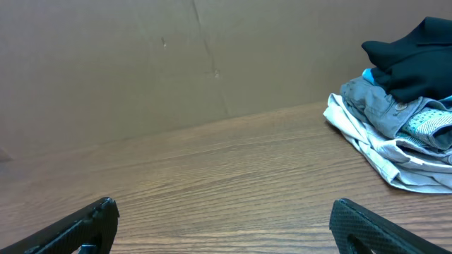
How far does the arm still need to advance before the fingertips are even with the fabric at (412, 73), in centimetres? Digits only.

25.7

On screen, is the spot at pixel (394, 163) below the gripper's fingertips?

no

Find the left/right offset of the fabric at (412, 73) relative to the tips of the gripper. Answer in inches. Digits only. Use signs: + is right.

10.5

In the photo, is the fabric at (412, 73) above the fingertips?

yes

